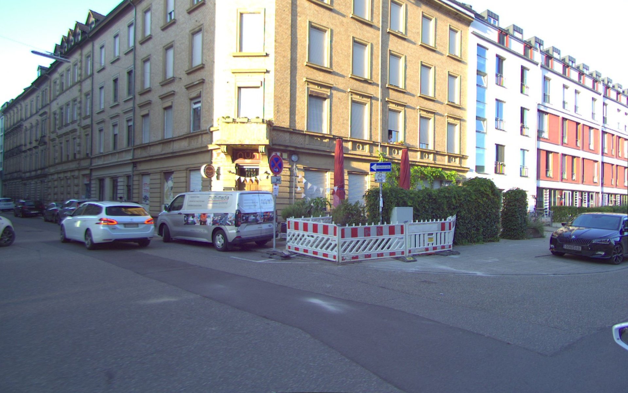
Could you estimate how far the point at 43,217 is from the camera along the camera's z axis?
24039 mm

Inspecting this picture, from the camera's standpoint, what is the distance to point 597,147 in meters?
37.9

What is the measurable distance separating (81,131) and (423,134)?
29525mm

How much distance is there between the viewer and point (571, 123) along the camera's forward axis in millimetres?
34313

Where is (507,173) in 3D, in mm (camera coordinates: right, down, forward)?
(16244, -2054, 27449)

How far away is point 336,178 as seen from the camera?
45.9ft

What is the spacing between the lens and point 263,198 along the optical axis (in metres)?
10.8

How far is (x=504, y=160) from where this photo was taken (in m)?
27.2

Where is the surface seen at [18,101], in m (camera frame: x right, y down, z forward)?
(-41.97, -13.17, 45.36)

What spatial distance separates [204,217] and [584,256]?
12.2 metres

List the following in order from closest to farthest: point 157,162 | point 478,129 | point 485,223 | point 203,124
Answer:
point 485,223
point 203,124
point 157,162
point 478,129

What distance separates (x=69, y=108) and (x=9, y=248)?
27532mm

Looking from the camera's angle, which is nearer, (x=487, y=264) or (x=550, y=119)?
(x=487, y=264)

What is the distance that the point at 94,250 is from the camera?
9.42 meters

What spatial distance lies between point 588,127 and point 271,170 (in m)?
43.0

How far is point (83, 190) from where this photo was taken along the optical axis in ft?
97.3

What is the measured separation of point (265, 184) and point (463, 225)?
9.20 meters

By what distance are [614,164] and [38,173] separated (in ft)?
230

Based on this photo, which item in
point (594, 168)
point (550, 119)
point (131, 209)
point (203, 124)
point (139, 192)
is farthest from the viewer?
point (594, 168)

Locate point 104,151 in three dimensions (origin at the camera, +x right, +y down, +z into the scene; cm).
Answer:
(-1663, -360, 2533)

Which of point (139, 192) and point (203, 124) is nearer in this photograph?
point (203, 124)

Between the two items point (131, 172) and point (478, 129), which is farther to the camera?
point (478, 129)

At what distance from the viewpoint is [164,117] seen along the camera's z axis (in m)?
20.1
